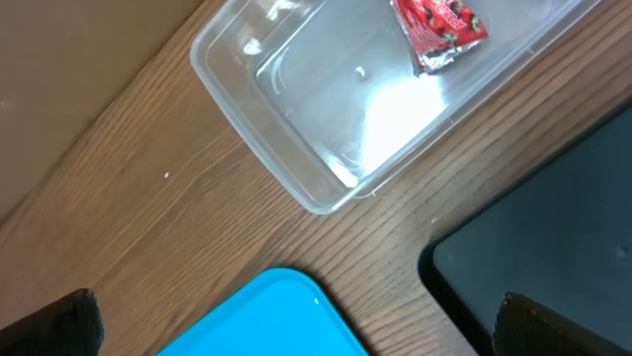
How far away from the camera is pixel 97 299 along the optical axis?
1.685ft

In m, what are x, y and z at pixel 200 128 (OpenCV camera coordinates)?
(-0.131, -0.056, 0.461)

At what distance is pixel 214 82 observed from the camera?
0.339m

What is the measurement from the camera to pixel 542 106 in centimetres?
35.3

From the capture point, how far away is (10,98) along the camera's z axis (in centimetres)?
39.2

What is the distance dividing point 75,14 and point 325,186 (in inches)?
11.08

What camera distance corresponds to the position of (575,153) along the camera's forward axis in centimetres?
34.5

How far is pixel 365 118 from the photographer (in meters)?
0.398

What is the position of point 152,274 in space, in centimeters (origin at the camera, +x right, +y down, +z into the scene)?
(-19.5, 11.5, 48.6)

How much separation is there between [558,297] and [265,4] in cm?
35.1

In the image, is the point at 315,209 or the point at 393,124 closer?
the point at 315,209

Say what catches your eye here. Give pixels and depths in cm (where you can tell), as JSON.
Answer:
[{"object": "brown cardboard wall", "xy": [32, 37], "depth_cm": 35.0}, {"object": "clear tub", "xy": [312, 125]}, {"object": "red wrapper", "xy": [427, 4], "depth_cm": 35.8}, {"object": "shallow black tray", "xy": [605, 240], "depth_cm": 34.0}]

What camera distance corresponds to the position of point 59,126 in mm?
478

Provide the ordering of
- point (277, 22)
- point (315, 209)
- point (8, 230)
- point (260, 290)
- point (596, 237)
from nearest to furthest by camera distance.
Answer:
point (315, 209) < point (596, 237) < point (277, 22) < point (260, 290) < point (8, 230)

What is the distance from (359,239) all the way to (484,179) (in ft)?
0.413

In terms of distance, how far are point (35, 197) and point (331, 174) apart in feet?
1.393

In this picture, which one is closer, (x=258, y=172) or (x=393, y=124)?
(x=393, y=124)

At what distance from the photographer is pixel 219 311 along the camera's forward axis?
447 millimetres
